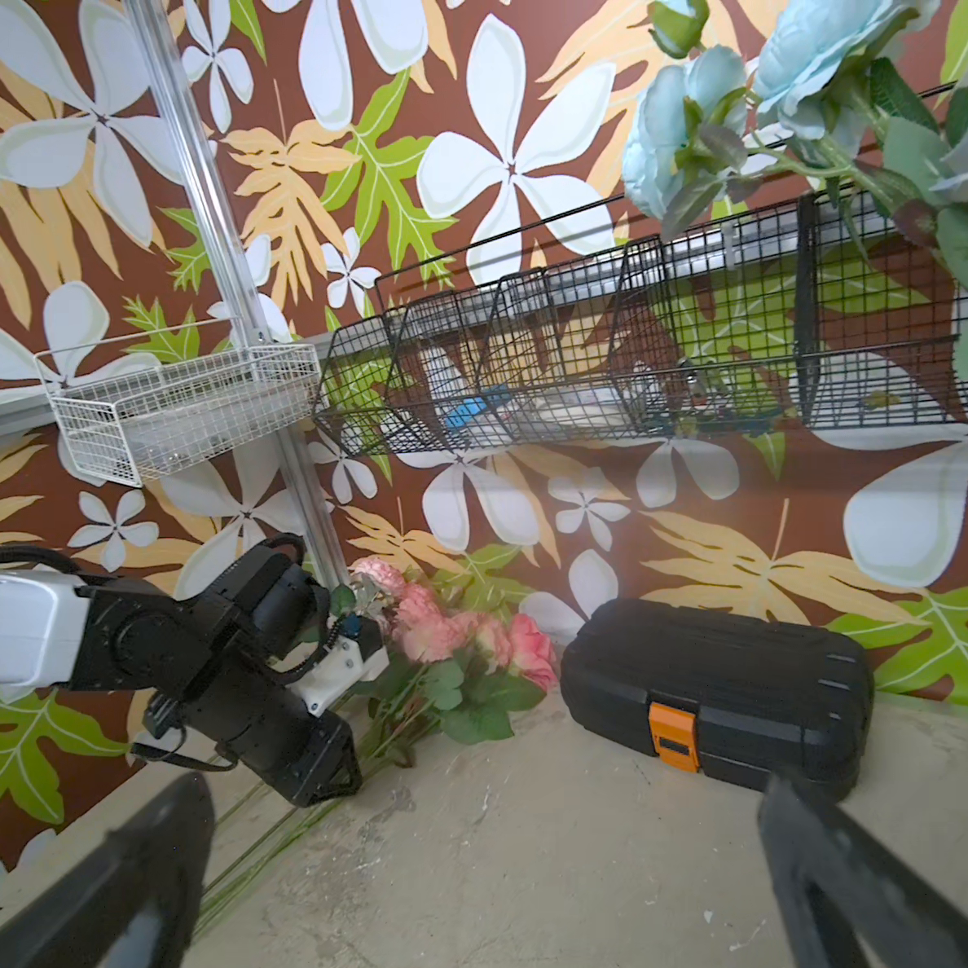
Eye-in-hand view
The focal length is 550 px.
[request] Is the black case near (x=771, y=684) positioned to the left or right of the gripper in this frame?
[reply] right
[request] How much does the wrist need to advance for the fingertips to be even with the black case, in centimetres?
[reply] 26.8
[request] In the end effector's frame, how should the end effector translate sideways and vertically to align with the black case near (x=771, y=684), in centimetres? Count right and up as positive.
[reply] 22.9, -24.0
